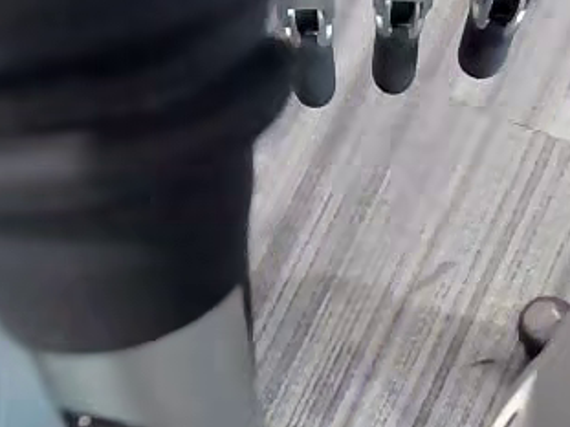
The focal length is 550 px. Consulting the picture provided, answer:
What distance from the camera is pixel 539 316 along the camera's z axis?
486 millimetres

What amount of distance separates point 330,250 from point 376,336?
0.102 metres

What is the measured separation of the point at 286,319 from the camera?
0.607 meters

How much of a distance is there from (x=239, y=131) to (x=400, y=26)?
0.094 meters

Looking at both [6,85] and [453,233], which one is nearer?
[6,85]

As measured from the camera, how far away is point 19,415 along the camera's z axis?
0.442 meters

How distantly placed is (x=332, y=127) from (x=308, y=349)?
243mm

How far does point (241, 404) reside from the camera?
0.075m

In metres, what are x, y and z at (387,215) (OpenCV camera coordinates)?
(0.110, 0.002, 0.587)

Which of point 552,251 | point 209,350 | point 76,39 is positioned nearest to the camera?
point 76,39

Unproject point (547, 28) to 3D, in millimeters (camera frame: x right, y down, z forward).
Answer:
(289, -205, 558)

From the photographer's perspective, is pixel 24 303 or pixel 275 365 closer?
pixel 24 303

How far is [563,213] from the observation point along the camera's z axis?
0.525 metres

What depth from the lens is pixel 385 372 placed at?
0.563 metres

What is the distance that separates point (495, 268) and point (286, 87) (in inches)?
21.02

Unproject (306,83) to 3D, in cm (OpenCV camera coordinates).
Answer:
(0.6, -3.8, 16.0)

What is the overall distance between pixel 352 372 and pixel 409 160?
229 millimetres

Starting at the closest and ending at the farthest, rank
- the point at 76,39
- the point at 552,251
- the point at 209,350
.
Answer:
the point at 76,39 → the point at 209,350 → the point at 552,251

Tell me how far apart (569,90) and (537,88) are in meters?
0.032

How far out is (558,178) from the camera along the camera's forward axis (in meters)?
0.532

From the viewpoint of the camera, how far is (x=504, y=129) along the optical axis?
0.558 meters

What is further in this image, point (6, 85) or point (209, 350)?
point (209, 350)

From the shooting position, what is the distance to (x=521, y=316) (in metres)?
0.509
